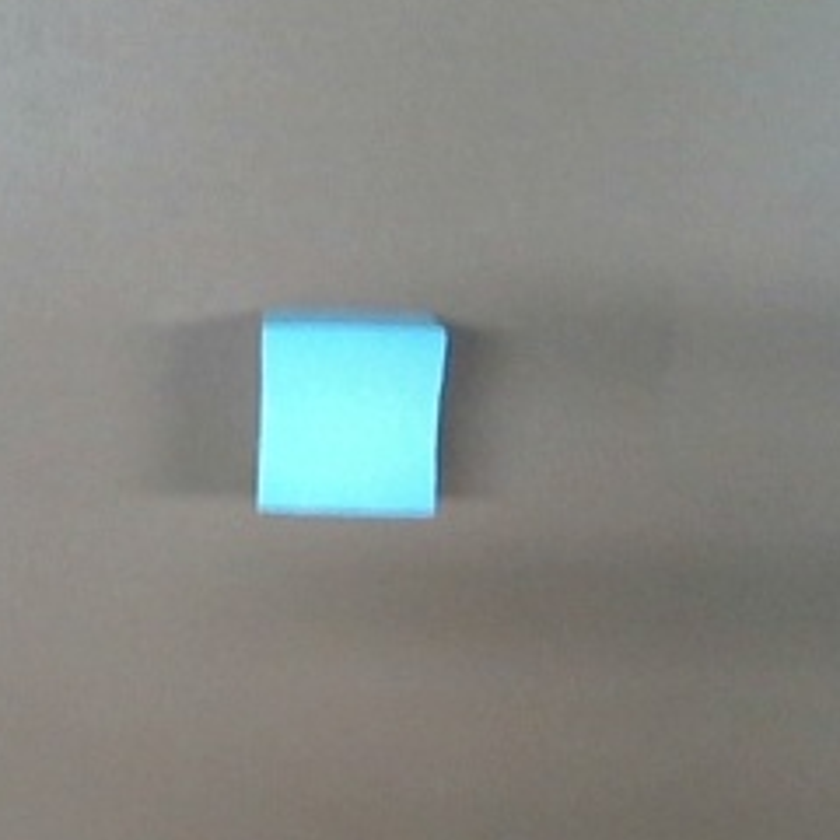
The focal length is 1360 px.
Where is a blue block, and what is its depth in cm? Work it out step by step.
Pixel: (351, 383)
Opposite edges: (348, 516), (355, 317)
Size in pixels = √((355 - 348)² + (516 - 317)²) = 199 px
Actual size ≈ 6.6 cm
Depth = focal length · actual size / size in pixels = 1360 · 6.6 / 199 = 45.1 cm
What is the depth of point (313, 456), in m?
0.448
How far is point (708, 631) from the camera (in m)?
0.525
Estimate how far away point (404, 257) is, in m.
0.497
